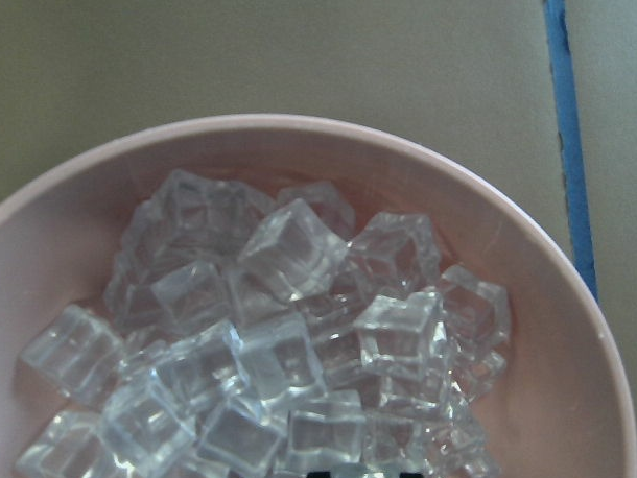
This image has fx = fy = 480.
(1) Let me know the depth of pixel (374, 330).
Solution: 6.2 inches
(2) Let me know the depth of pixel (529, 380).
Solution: 6.5 inches
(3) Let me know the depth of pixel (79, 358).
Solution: 6.6 inches
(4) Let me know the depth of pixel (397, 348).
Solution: 6.2 inches
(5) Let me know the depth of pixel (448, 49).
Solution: 8.5 inches
